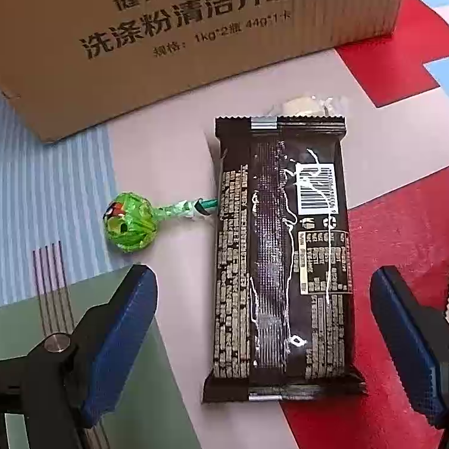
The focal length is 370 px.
- To push the green lollipop closer to the dark brown snack pack, which way in the camera image should the gripper shove it, right or left?
- right
- Someone faces the lens and wants the dark brown snack pack. Starting from the green lollipop, which way should they reach, their right or left?
- left
